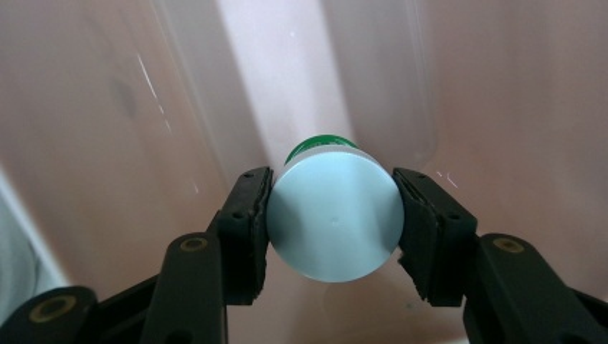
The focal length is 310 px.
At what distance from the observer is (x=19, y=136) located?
0.198 metres

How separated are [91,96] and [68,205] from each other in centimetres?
8.0

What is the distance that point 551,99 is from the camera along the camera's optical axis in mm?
194

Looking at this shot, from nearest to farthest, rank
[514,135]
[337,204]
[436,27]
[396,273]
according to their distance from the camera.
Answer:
[337,204], [436,27], [514,135], [396,273]

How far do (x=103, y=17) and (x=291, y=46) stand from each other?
0.108 meters

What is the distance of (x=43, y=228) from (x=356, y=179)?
0.242 metres

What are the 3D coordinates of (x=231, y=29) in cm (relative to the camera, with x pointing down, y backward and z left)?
(-8.2, -17.9, 4.1)

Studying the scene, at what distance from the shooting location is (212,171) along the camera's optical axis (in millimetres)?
206

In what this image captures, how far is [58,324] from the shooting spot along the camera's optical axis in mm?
50

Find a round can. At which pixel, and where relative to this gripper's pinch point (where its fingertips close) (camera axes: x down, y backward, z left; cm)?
[330, 215], offset (0.6, 2.6, 0.1)

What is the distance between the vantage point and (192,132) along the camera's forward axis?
19.8 cm

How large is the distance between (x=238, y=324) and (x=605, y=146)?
289 mm

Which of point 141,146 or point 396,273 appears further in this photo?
point 396,273

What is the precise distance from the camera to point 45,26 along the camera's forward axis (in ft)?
0.585

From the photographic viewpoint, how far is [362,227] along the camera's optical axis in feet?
0.286

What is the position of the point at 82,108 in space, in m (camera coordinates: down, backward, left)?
(-0.039, -0.193, 0.138)

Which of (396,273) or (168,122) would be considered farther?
(396,273)

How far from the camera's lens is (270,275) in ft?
0.761
